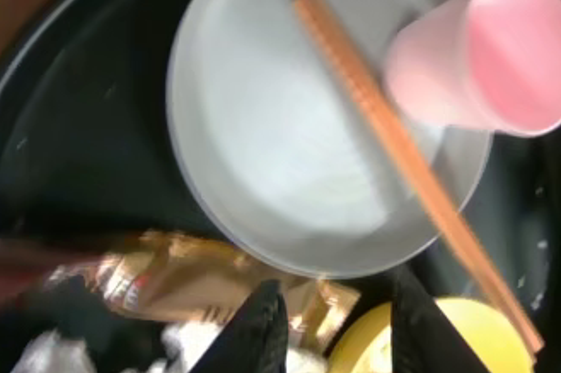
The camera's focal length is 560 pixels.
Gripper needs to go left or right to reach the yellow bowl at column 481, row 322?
Right.

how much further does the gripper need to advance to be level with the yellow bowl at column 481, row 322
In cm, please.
14cm.

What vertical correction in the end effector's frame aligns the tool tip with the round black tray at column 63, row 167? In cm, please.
Down 6cm.

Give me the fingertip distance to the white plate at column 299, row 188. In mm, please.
201mm.

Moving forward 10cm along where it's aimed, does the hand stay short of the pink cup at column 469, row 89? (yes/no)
Yes.

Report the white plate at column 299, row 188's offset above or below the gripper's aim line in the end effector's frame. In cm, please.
Down 9cm.

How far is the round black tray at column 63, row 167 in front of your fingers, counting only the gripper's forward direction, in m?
0.14m.

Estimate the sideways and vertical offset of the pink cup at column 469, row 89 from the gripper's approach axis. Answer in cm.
Right 6cm, down 3cm.

